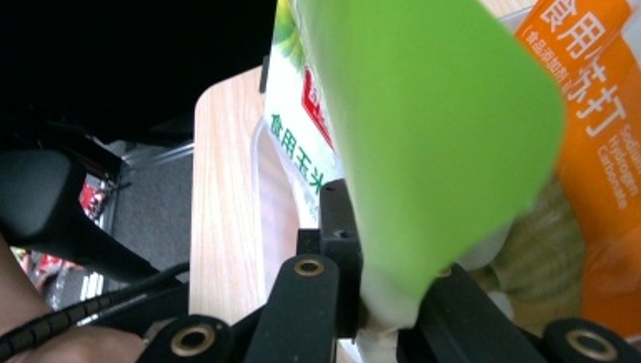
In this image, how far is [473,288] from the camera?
67 millimetres

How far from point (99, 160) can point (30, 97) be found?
0.32 metres

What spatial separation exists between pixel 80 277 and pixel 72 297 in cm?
6.3

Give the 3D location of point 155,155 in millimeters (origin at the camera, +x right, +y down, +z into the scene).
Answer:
(-596, -93, 1291)

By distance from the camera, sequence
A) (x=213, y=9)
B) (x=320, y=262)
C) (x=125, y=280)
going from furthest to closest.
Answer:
(x=213, y=9) > (x=125, y=280) > (x=320, y=262)

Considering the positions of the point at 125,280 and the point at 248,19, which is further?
the point at 248,19

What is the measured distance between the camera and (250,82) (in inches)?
13.67

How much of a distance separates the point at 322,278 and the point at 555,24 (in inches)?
5.62

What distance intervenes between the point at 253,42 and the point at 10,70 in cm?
59.9

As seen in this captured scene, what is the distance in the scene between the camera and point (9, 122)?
971mm

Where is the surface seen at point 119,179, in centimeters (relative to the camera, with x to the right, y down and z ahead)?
(-73.9, -0.9, 130.5)

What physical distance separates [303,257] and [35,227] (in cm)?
30.7

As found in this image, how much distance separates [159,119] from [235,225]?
3.099ft

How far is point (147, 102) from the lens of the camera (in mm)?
1025

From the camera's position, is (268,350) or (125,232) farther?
(125,232)

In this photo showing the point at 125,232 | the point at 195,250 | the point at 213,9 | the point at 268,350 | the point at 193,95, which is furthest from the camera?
the point at 125,232

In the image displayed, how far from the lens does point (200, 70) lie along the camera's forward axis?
3.127 feet

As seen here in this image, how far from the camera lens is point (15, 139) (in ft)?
3.27

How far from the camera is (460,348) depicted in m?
0.05

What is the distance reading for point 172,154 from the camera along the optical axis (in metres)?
1.27

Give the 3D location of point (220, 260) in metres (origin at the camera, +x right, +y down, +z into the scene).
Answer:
(-0.076, 0.060, 0.273)

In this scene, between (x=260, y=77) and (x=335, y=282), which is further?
(x=260, y=77)

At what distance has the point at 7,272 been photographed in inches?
9.20
